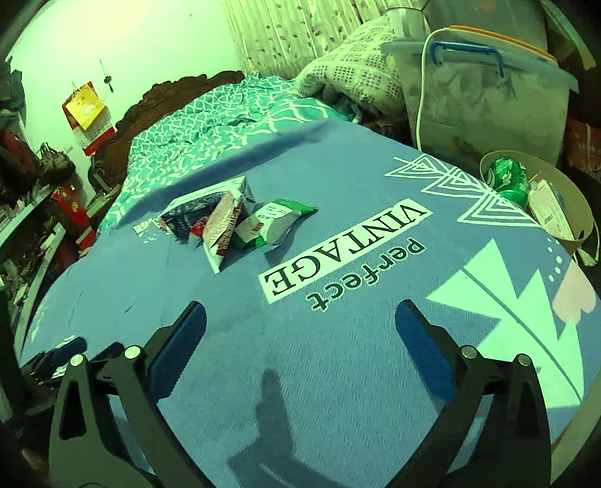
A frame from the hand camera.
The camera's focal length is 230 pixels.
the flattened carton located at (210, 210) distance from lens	26 centimeters.
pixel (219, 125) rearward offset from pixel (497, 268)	95 centimeters.
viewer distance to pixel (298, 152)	43 centimeters.
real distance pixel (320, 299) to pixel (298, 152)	34 centimeters.
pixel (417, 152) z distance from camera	30 centimeters.
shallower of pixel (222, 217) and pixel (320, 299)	Pixel (320, 299).
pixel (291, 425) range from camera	10 centimeters.
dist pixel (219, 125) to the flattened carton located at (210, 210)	105 centimeters.
